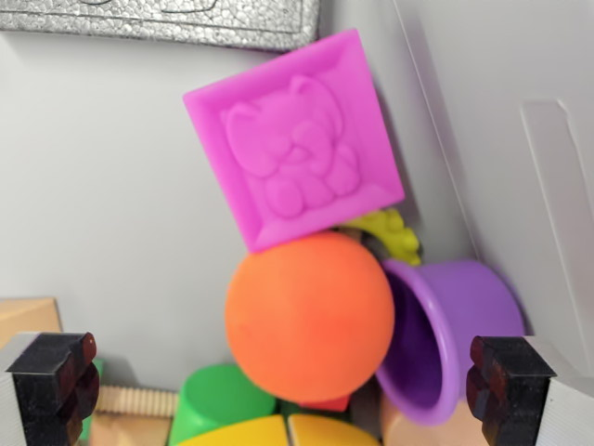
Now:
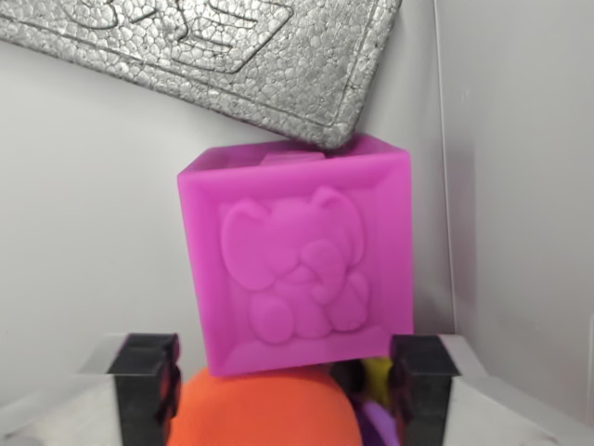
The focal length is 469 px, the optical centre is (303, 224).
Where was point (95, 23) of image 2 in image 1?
[99, 0]
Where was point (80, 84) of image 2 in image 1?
[102, 58]
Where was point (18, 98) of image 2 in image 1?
[59, 82]
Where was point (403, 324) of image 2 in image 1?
[391, 176]
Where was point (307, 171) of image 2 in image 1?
[279, 66]
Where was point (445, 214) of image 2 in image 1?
[424, 90]
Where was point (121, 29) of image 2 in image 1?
out of view
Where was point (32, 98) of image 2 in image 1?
[70, 80]
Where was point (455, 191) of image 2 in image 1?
[423, 65]
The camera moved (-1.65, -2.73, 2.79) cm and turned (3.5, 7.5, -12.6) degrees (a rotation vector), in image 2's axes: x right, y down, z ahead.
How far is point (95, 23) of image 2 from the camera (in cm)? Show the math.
In image 1: (99, 0)
Lens distortion: small
With the camera's turn undone = (99, 0) rotated by (-3.5, -7.5, 12.6) degrees = (83, -25)
Shift in y = -25 − 23 = -48 px
Pixels from centre = -25 − 224 = -249 px
Depth = (focal length × move down − pixels from centre × move ahead) / shift = (469 × (-2.73) − (-249) × 2.79) / (-48) = (-1280.37 − (-694.71)) / (-48) = -585.66 / (-48) = 12.2 cm
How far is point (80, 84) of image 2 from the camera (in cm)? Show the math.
In image 1: (102, 58)
Lens distortion: small
With the camera's turn undone = (102, 58) rotated by (-3.5, -7.5, 12.6) degrees = (72, 32)
Shift in y = 32 − 84 = -52 px
Pixels from centre = 32 − 224 = -192 px
Depth = (focal length × move down − pixels from centre × move ahead) / shift = (469 × (-2.73) − (-192) × 2.79) / (-52) = (-1280.37 − (-535.68)) / (-52) = -744.69 / (-52) = 14.3 cm
